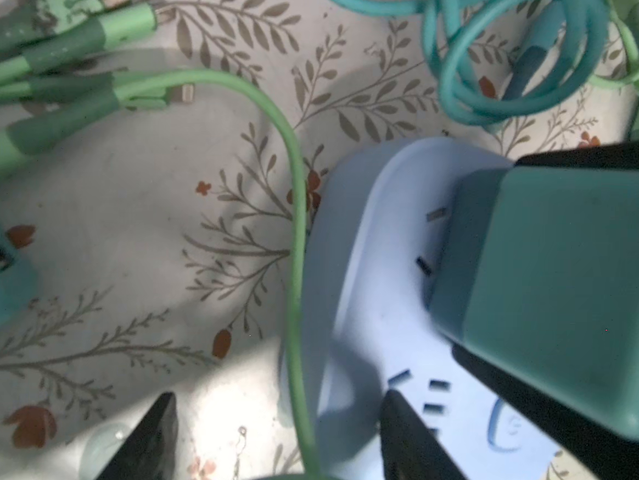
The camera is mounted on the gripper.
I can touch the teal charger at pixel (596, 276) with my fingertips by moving 5.6 centimeters to the right, 4.8 centimeters up and 1.0 centimeters back.
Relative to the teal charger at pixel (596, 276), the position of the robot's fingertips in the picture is lower.
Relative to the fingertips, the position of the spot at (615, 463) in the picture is lower.
